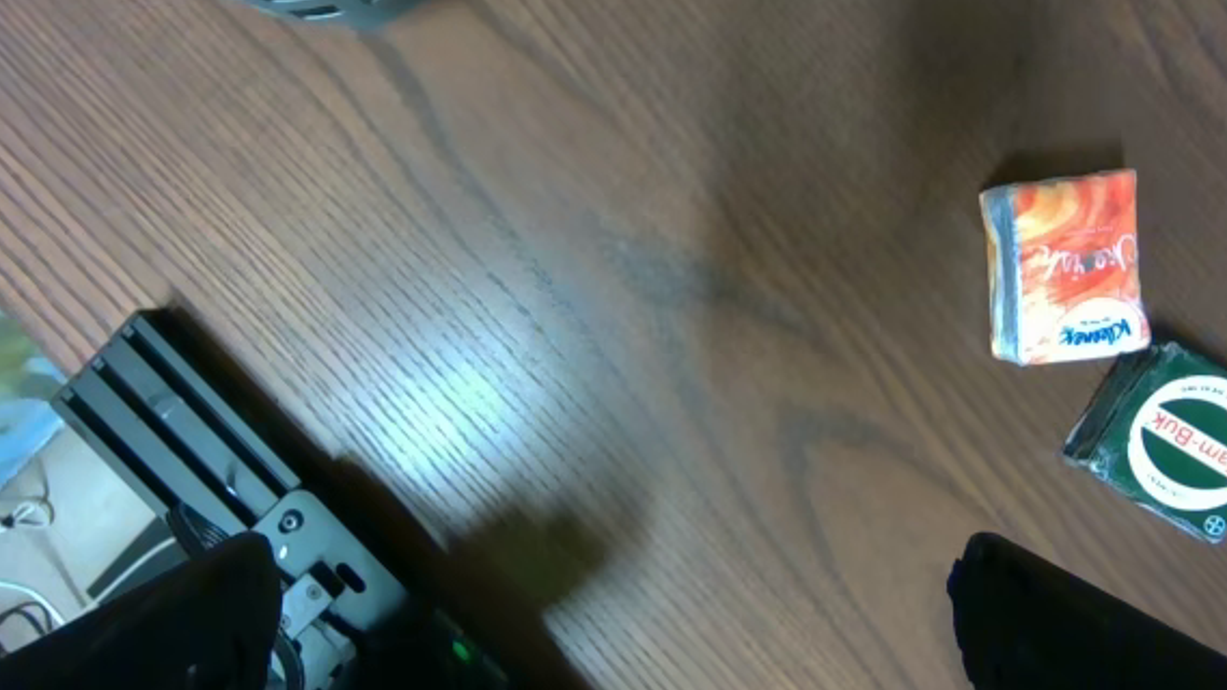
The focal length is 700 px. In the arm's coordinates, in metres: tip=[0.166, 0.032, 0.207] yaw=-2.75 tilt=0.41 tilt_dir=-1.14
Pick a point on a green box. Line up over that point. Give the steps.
Green box: at (1184, 440)
Where the gripper would land: (612, 380)
Error right in the picture ≈ 0.234 m
Error up in the picture ≈ -0.018 m
Picture right, in the arm's axes = (cos(yaw), sin(yaw)) = (cos(-2.75), sin(-2.75)) = (-0.924, -0.382)
Picture up, in the arm's axes = (-sin(yaw), cos(yaw)) = (0.382, -0.924)
Move = error right * picture right + error up * picture up = 0.234 * (-0.924, -0.382) + (-0.018) * (0.382, -0.924) = (-0.223, -0.073) m
New position = tip + move = (0.166, 0.032) + (-0.223, -0.073) = (-0.057, -0.041) m
Distance to move = sqrt((-0.223)^2 + (-0.073)^2) = 0.235 m
Lined up to begin with (within 0.02 m)? 0.235 >= 0.02, so no
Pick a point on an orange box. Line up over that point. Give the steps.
Orange box: at (1062, 264)
Where the gripper would land: (612, 380)
Error right in the picture ≈ 0.176 m
Error up in the picture ≈ 0.053 m
Picture right, in the arm's axes = (cos(yaw), sin(yaw)) = (cos(-2.75), sin(-2.75)) = (-0.924, -0.382)
Picture up, in the arm's axes = (-sin(yaw), cos(yaw)) = (0.382, -0.924)
Move = error right * picture right + error up * picture up = 0.176 * (-0.924, -0.382) + 0.053 * (0.382, -0.924) = (-0.142, -0.116) m
New position = tip + move = (0.166, 0.032) + (-0.142, -0.116) = (0.024, -0.084) m
Distance to move = sqrt((-0.142)^2 + (-0.116)^2) = 0.183 m
Lined up to begin with (within 0.02 m)? 0.183 >= 0.02, so no
